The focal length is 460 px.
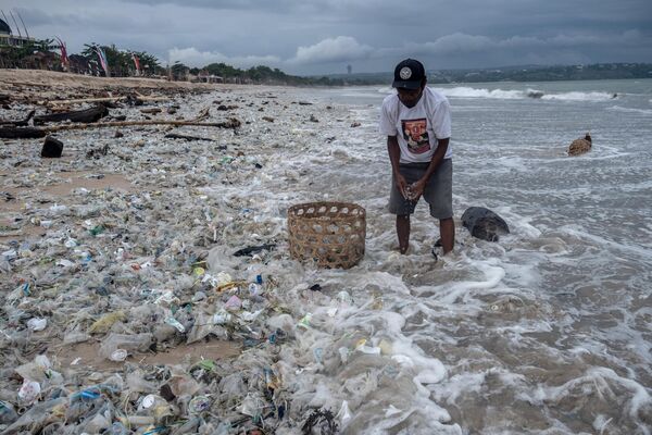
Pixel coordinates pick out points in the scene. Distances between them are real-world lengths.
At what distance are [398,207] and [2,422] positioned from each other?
3.45 meters

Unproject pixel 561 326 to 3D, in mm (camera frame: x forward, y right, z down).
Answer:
(3256, 1682, 781)

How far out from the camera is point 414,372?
2721 mm

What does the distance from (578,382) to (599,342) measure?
0.59 metres

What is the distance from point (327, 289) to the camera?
389cm

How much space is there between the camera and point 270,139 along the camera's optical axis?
497 inches

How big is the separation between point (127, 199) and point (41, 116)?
8649 mm

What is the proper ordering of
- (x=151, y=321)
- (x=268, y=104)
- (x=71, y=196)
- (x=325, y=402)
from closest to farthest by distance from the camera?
(x=325, y=402)
(x=151, y=321)
(x=71, y=196)
(x=268, y=104)

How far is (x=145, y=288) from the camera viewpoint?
150 inches

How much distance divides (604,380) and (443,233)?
2.14m

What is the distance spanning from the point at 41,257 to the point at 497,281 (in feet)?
13.8

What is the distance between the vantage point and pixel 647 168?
8.61 metres

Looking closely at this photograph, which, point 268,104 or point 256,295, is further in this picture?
point 268,104

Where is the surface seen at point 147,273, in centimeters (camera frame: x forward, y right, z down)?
(408, -160, 50)

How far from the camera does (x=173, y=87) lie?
47.9 m

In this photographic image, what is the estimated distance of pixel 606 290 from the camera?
3.76 metres

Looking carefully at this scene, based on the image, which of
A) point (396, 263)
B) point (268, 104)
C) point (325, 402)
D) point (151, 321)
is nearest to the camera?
point (325, 402)

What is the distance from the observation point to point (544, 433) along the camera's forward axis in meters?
2.28

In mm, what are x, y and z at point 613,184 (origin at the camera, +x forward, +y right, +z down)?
(7516, 4743, -547)

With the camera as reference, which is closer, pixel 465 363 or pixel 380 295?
pixel 465 363

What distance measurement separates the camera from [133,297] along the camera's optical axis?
3664 millimetres

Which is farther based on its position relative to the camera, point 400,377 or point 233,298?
point 233,298

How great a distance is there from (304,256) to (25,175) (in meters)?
5.67
